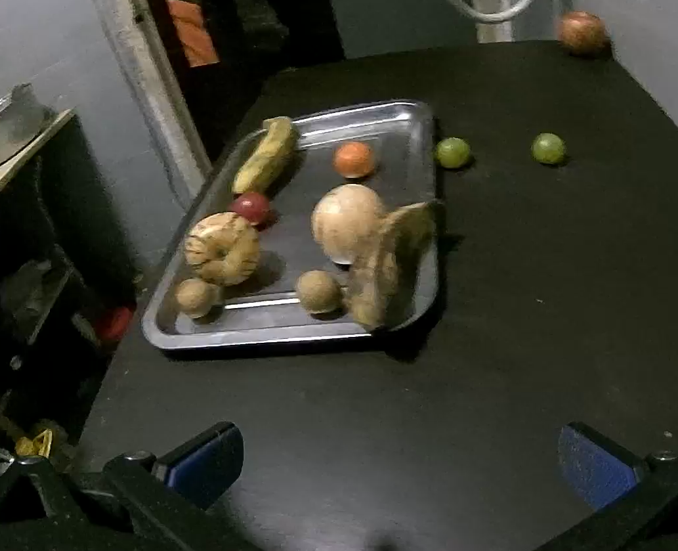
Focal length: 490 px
Tell me how far it is between the orange fruit at pixel (355, 158) and the banana at pixel (264, 161). Reply in plain English. -> A straight line from the orange fruit at pixel (355, 158) to the banana at pixel (264, 161) would be 85 mm long.
From this vantage point, how far off is the orange fruit at pixel (355, 158)? Reply in plain English. -> The camera's distance to the orange fruit at pixel (355, 158) comes out to 412 mm.
What's the distance to the reddish fruit at pixel (582, 31) from the camera position? Reply in plain English. -> The camera sees the reddish fruit at pixel (582, 31) at a depth of 513 mm.
What's the distance from my viewpoint to the metal tray at pixel (211, 329)? Reply in plain English. -> The scene depth at the metal tray at pixel (211, 329) is 336 mm.
How far off is the metal tray at pixel (211, 329) from the black table at pixel (526, 349)? Reply in plain English. -> The vector from the black table at pixel (526, 349) to the metal tray at pixel (211, 329) has a length of 210 mm.
Checking: how far is the banana at pixel (264, 161) from my camera right now? Reply in plain English. -> The scene depth at the banana at pixel (264, 161) is 435 mm.
What's the distance from my viewpoint to the black table at pixel (526, 349)? Reply in plain English. -> The camera is separated from the black table at pixel (526, 349) by 260 mm.
camera to point (456, 358) distance pls
Reply in plain English. -> Point (456, 358) appears at a camera distance of 268 mm.
